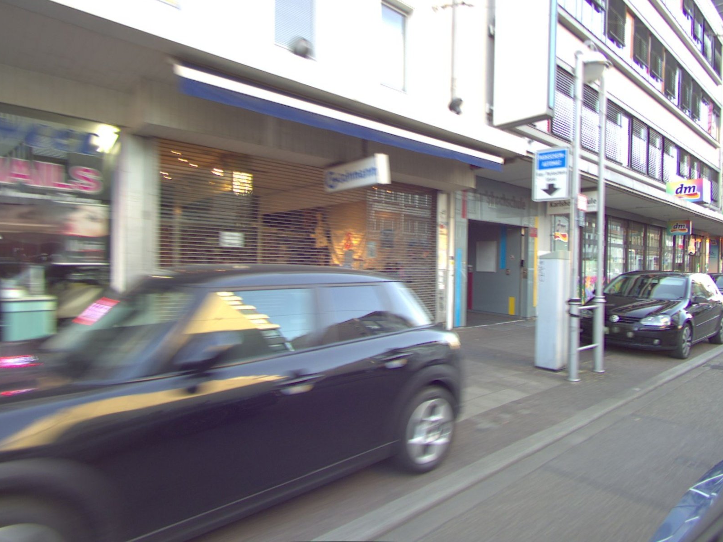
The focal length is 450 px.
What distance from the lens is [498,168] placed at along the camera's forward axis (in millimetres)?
9957

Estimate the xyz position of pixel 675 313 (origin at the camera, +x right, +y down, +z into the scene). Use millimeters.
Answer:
(5269, 688, 7769)

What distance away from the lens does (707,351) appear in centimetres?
841

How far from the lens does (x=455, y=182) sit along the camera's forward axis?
9.05 m

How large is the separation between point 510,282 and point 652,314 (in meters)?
4.79

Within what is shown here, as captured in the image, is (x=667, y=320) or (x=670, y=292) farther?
(x=670, y=292)

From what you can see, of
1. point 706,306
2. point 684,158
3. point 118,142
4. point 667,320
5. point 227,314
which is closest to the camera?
point 227,314

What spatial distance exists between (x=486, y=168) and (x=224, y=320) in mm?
7936

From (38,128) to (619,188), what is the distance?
13.1 m

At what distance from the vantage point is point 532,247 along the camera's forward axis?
1227 cm

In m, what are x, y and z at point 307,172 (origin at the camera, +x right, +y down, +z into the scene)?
(-1.04, -1.80, 8.49)

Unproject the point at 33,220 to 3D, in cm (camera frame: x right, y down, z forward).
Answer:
(-366, -55, 485)

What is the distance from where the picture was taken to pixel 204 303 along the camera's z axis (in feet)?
7.57

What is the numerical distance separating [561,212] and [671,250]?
11721 mm

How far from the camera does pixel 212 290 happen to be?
2.36 m

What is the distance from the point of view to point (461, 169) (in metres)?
8.96

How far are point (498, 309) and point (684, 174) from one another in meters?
15.4

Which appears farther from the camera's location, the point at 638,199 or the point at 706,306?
the point at 638,199

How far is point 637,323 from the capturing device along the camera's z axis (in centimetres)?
784

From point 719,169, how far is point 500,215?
23.4 meters

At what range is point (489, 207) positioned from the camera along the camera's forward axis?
10817 mm

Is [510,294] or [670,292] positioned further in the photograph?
[510,294]

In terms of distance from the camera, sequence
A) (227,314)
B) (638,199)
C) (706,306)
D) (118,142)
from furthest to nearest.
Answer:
(638,199) > (706,306) > (118,142) > (227,314)
